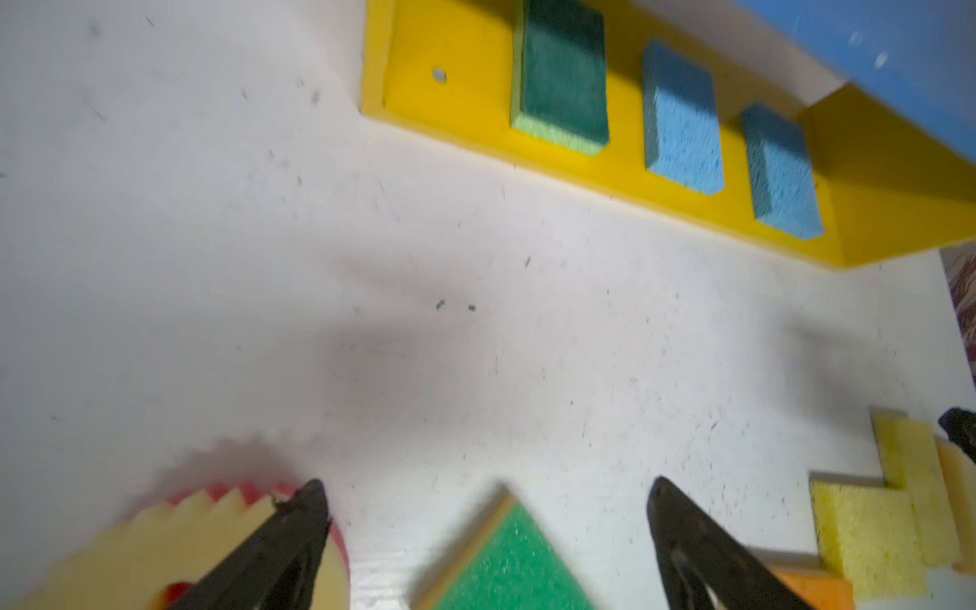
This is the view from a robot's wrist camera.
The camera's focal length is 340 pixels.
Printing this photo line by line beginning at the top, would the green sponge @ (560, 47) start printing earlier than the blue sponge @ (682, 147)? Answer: yes
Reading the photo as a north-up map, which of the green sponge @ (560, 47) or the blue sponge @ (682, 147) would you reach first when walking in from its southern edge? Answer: the blue sponge
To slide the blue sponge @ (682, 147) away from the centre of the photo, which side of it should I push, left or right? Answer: left
